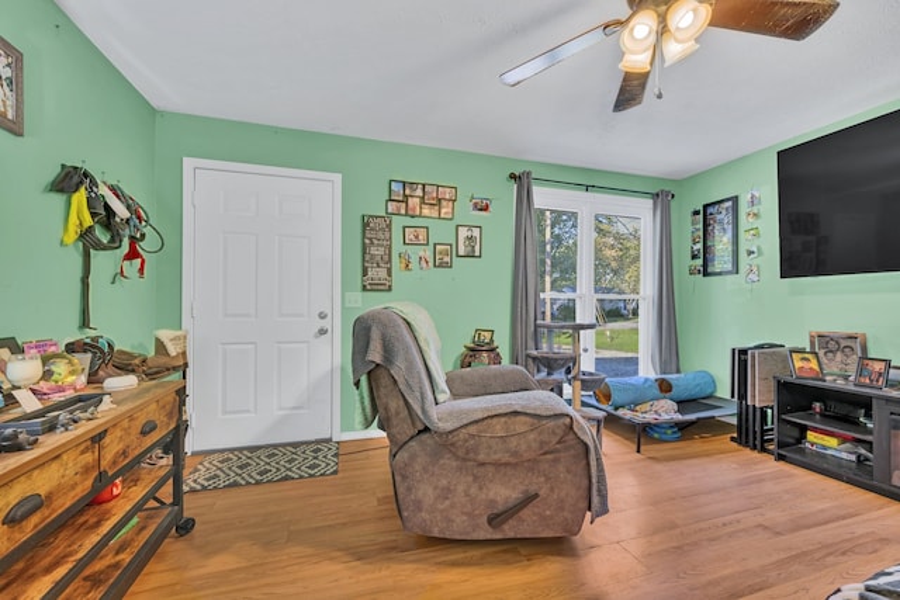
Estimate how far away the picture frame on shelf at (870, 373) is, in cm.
217.2
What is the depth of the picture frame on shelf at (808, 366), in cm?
248.2
